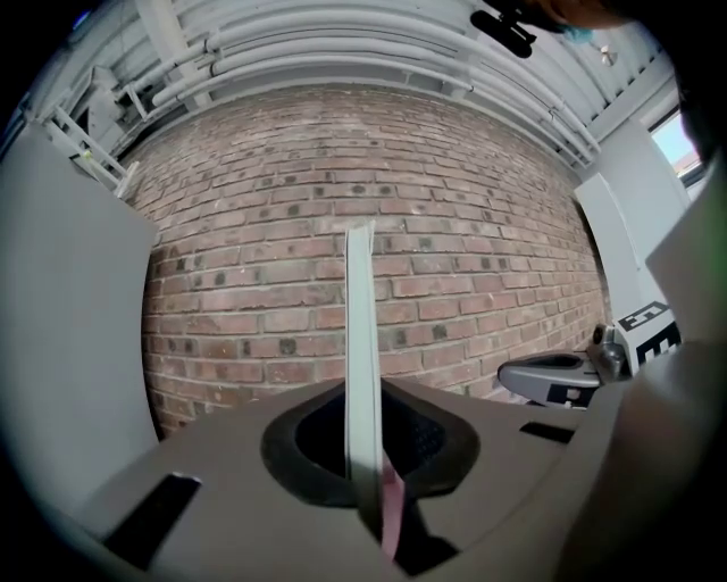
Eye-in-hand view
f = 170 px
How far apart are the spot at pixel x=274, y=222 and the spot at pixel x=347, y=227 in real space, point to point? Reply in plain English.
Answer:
Close to 20 cm.
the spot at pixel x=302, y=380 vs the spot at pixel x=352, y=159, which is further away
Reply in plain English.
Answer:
The spot at pixel x=352, y=159 is the more distant one.
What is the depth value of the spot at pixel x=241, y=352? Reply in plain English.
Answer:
Looks like 34 cm.
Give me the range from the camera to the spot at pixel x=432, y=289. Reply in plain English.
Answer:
It's about 42 cm away.
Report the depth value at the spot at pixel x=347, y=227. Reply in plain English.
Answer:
About 43 cm from the camera.
